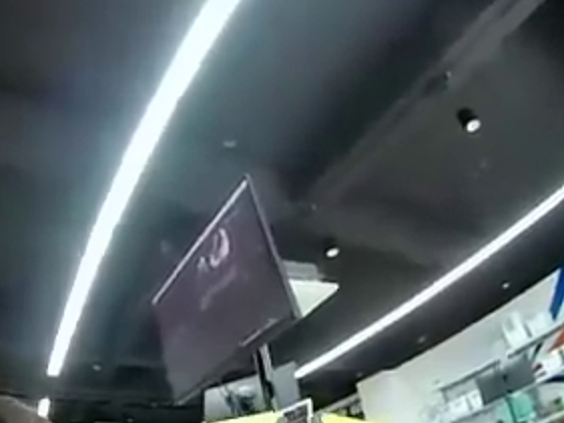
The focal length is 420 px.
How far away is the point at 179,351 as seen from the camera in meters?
1.126

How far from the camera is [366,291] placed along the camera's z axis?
176.97 inches

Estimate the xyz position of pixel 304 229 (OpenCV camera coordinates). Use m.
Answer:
(0.189, 0.155, 3.651)

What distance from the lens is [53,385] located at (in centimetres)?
523.3

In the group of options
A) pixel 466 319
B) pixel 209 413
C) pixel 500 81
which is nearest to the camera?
pixel 209 413

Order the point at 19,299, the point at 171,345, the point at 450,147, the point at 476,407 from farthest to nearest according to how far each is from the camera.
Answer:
the point at 476,407, the point at 19,299, the point at 450,147, the point at 171,345

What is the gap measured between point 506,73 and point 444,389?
14.411ft

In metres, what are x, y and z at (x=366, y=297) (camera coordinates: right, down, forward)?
(0.932, 0.957, 4.572)

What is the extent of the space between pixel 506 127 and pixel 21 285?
4700 millimetres

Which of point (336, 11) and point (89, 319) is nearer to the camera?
point (336, 11)

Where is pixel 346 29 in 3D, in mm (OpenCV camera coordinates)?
(381, -1118, 2396)

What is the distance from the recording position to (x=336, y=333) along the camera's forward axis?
16.678 ft

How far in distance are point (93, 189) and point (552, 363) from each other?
212.17 inches

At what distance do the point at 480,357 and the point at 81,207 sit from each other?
519.2cm

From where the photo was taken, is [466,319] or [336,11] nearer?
[336,11]

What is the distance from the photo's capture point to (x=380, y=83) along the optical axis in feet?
8.857

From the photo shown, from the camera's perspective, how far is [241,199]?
97.3 cm

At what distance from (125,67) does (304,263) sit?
2407mm

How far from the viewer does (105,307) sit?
4066 mm

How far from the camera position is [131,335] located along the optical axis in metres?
4.477

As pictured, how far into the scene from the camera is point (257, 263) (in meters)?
0.892

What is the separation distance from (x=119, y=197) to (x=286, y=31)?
1388 millimetres

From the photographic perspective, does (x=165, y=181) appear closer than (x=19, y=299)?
Yes
